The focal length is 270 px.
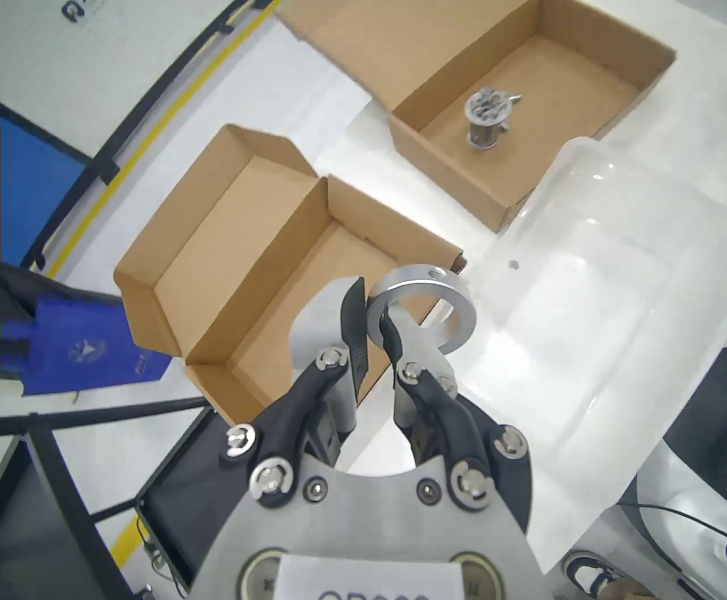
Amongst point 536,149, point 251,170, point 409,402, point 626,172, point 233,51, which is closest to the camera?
point 409,402

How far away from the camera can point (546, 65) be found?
0.378 meters

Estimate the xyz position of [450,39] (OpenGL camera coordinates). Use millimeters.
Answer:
(120, 364, -354)

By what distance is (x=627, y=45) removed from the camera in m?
0.308

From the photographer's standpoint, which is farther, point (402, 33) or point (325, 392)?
point (402, 33)

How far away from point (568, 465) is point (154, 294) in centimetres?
64.4

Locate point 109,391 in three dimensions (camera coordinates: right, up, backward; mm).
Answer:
(-1225, -430, -1241)

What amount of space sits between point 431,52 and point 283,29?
5.095ft

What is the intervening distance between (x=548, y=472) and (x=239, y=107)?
5.763 feet

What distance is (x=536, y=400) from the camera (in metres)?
0.311

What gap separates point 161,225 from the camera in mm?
437

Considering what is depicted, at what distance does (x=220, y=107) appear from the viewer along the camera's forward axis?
1.349 meters

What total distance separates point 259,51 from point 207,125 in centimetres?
48.4

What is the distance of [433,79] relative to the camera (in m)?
0.363

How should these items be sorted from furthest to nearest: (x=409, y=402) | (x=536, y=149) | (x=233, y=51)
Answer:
(x=233, y=51)
(x=536, y=149)
(x=409, y=402)

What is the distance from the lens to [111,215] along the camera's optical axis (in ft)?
4.753

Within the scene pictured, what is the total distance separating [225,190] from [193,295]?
0.190 m

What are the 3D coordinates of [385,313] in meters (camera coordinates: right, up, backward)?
(0.011, -0.005, -0.130)

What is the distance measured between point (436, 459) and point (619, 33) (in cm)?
56.8

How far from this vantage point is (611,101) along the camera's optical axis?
342 mm

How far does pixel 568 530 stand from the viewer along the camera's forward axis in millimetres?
274

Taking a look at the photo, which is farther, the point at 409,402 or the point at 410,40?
the point at 410,40

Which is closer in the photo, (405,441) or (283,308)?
(405,441)
